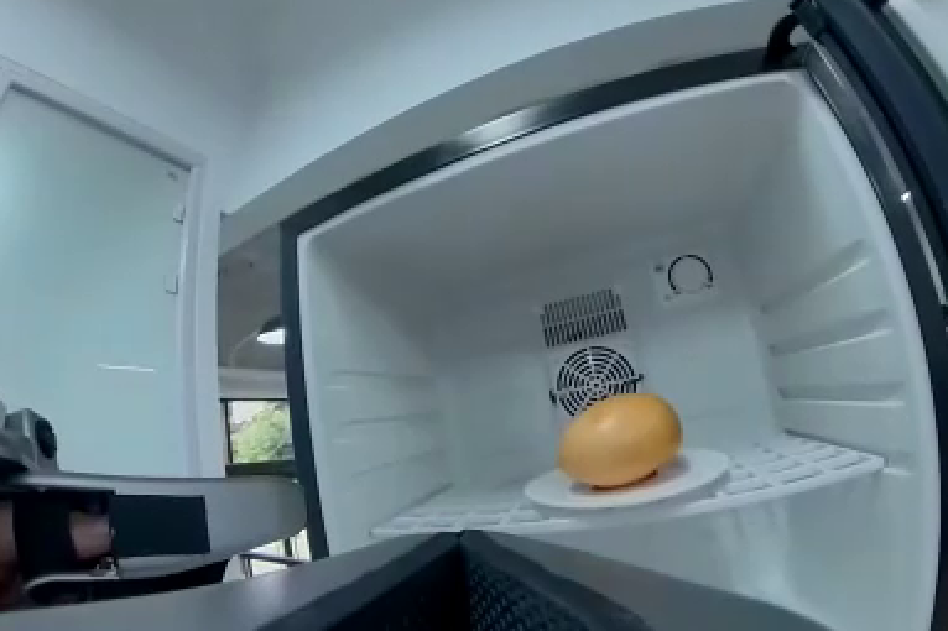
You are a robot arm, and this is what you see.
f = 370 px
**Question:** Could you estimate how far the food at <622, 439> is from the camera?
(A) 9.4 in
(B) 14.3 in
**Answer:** A

